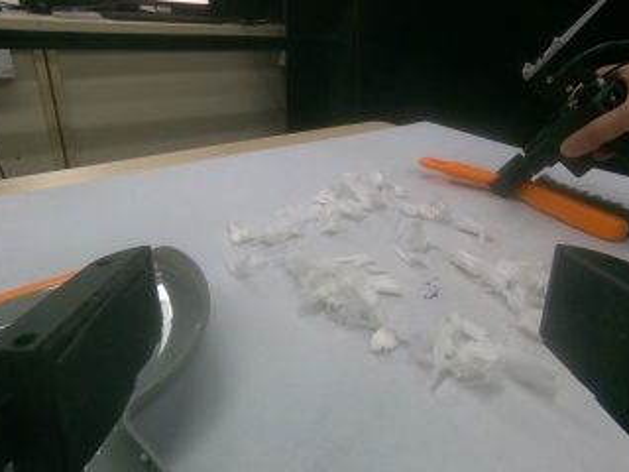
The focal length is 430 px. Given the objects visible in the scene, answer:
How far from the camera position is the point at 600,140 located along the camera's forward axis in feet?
1.20

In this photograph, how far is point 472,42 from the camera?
3.633 ft

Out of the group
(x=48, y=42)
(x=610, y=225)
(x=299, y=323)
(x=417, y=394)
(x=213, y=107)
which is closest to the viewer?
(x=417, y=394)

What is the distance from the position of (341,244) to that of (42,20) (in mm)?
1022

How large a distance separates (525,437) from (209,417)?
0.463 ft

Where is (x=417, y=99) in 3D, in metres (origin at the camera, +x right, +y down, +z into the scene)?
(0.316, -0.419, 1.311)

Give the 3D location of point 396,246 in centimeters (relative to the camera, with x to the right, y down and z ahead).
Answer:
(6.4, 0.8, 33.6)

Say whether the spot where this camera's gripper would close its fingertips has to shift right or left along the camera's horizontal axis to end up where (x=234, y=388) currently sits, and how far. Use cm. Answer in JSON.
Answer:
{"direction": "left", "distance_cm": 4.6}

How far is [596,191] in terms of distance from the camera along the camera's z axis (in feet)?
1.62

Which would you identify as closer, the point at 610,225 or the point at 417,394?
the point at 417,394

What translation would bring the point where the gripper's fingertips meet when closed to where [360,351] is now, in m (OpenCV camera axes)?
(0.017, 0.055, 0.118)

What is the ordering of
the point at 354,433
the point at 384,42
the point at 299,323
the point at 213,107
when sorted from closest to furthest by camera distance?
the point at 354,433
the point at 299,323
the point at 384,42
the point at 213,107

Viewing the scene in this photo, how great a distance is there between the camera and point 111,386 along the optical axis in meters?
0.07

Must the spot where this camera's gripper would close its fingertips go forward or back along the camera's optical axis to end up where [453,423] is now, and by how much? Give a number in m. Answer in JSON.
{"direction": "forward", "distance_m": 0.081}

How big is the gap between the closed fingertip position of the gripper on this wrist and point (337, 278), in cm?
17.4

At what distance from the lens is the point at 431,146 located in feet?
2.00

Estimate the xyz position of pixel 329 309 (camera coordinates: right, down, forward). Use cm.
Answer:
(0.9, 4.5, 26.1)

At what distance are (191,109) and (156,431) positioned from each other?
62.60 inches

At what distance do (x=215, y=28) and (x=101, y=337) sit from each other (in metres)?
1.46

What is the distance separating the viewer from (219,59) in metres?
1.61

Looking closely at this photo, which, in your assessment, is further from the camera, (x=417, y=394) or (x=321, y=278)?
(x=321, y=278)

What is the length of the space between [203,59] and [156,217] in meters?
1.40

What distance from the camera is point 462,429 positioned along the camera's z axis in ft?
0.63

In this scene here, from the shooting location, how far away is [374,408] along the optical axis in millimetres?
198

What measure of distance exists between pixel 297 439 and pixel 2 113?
1407 millimetres

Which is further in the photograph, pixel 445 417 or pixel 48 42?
pixel 48 42

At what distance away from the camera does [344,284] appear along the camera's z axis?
0.922ft
